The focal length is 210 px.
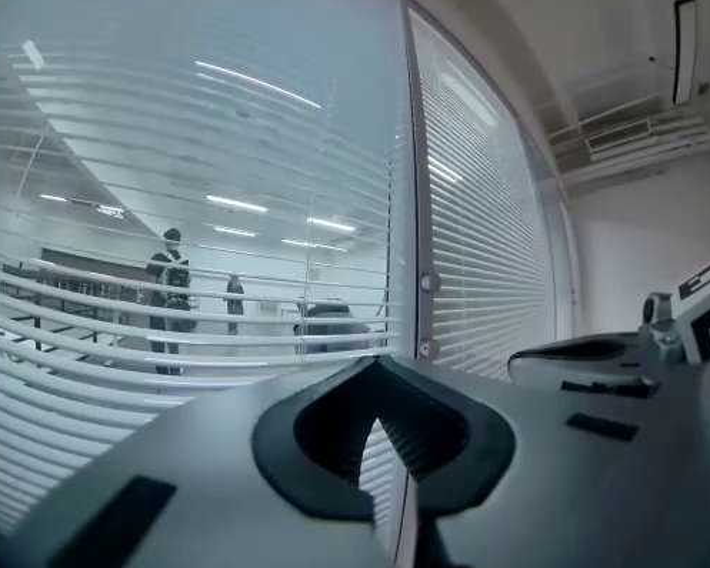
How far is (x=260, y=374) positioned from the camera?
0.864ft

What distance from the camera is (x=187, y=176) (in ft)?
0.704

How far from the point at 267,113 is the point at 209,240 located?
0.215m

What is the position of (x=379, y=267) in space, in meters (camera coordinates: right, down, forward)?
(0.042, -0.028, 0.370)

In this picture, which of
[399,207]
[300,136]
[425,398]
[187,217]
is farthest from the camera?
[399,207]

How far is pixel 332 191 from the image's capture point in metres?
0.326

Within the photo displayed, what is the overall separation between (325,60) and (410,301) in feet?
1.737

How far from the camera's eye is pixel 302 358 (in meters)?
0.294

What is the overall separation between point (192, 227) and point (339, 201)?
0.702 feet

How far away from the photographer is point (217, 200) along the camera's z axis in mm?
238

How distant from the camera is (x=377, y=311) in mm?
362

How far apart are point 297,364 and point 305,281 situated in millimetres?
115

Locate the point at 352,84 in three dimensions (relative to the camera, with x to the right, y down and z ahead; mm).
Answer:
(-15, -420, 346)

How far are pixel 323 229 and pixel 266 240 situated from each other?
8.7cm

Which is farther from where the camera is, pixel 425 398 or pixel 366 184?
pixel 366 184

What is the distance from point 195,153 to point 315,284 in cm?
24.3

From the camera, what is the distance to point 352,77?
1.133 feet

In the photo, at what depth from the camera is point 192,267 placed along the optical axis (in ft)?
0.736

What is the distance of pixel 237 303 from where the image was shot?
25.4cm

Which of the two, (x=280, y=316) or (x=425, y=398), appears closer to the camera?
(x=425, y=398)

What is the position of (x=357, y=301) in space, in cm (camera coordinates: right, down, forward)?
(0.4, 2.9, 34.4)

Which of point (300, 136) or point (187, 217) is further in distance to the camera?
point (300, 136)

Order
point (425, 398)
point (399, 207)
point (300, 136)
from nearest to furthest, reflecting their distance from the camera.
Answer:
point (425, 398) → point (300, 136) → point (399, 207)
